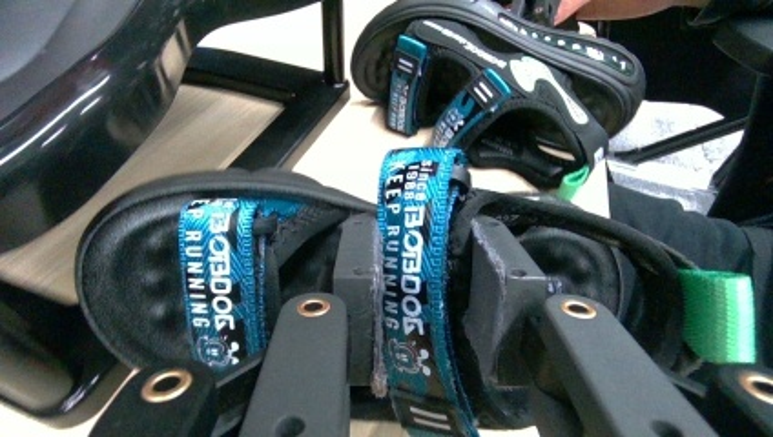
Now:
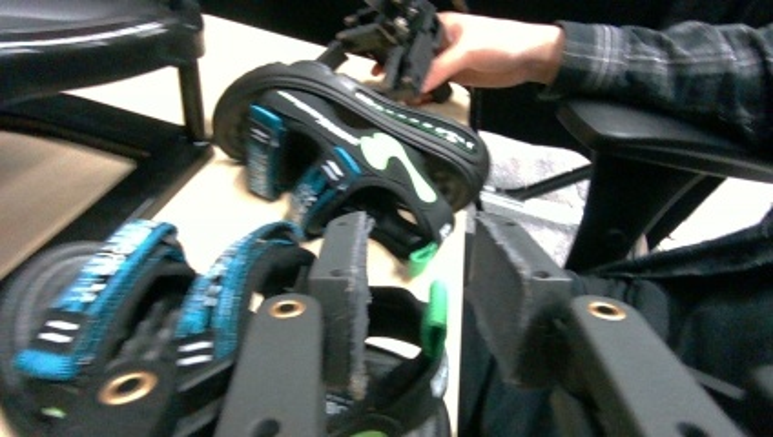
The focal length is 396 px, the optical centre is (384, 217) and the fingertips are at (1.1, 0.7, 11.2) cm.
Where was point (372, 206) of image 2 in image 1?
[509, 139]
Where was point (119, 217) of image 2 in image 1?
[283, 148]
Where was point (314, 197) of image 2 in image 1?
[462, 121]
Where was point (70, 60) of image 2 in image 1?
out of view
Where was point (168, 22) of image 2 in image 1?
out of view
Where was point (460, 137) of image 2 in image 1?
[612, 56]
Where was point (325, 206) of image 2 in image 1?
[472, 130]
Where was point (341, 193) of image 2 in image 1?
[490, 116]
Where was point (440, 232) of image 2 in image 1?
[593, 155]
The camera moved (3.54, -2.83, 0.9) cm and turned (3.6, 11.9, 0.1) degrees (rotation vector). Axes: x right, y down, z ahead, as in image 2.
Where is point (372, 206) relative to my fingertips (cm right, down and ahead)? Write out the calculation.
Match in image 1: (509, 139)
Lens distortion: small
With the camera's turn undone = (509, 139) rotated by (-3.6, -11.9, -0.1) degrees = (422, 167)
Shift in x = 422 - 372 = 50 px
Pixels from centre = 422 - 384 = 38 px
Depth = (focal length * move right - pixels from centre * move ahead) / shift = (396 * 3.54 - 38 * 0.9) / 50 = (1401.84 - 34.2) / 50 = 1367.64 / 50 = 27.4 cm
Right of the camera = (x - centre x) * depth / focal length = (372 - 384) * 27.4 / 396 = -0.8 cm
Down from the camera = (y - centre y) * depth / focal length = (206 - 217) * 27.4 / 396 = -0.8 cm
Offset = (right, down, depth) - fingertips = (-0.8, -0.8, 27.4) - (1.1, 0.7, 11.2) = (-1.9, -1.5, 16.2) cm
Between the fingers? no
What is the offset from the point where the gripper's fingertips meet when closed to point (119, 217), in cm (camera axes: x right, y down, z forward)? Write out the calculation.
Match in image 1: (283, 148)
Lens distortion: small
With the camera's turn undone = (283, 148) rotated by (-3.6, -11.9, -0.1) degrees = (190, 169)
Shift in x = 190 - 119 = 71 px
Pixels from centre = 190 - 384 = -194 px
Depth = (focal length * move right - pixels from centre * move ahead) / shift = (396 * 3.54 - (-194) * 0.9) / 71 = (1401.84 - (-174.6)) / 71 = 1576.44 / 71 = 22.2 cm
Right of the camera: about -15.0 cm
Down from the camera: about 0.0 cm
Offset = (right, down, depth) - fingertips = (-15.0, 0.0, 22.2) - (1.1, 0.7, 11.2) = (-16.1, -0.7, 11.0) cm
Between the fingers? no
